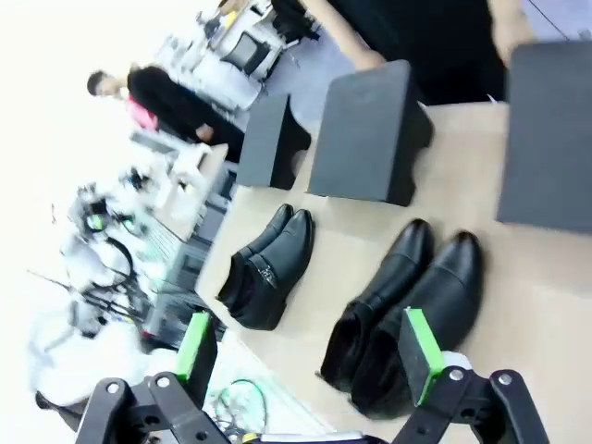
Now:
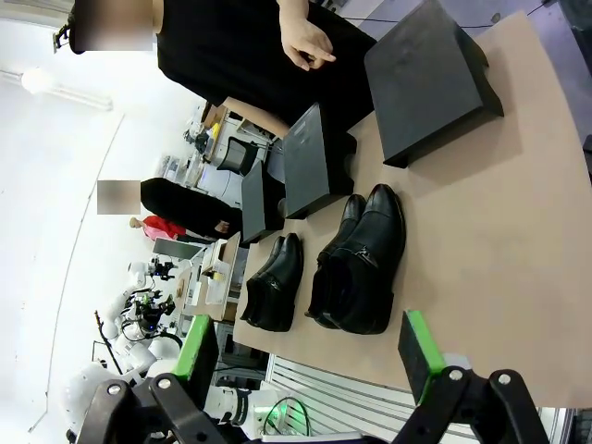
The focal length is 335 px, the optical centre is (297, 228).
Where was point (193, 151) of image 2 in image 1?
[200, 33]
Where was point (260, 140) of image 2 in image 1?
[274, 42]
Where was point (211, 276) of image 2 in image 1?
[183, 186]
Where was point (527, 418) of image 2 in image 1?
on the gripper
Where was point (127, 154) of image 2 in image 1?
[129, 24]
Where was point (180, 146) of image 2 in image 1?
[188, 27]
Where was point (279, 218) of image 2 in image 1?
[288, 174]
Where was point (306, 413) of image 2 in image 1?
[265, 402]
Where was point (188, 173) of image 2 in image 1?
[187, 55]
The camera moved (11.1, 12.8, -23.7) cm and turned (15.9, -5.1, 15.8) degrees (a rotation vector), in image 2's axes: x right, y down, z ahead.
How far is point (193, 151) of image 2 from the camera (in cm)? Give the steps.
In image 1: (200, 33)
Lens distortion: too large to triangulate
Depth by eye ~ 573.4 cm
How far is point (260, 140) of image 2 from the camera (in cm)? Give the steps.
In image 1: (274, 42)
Lens distortion: too large to triangulate
Depth by eye ~ 540.9 cm
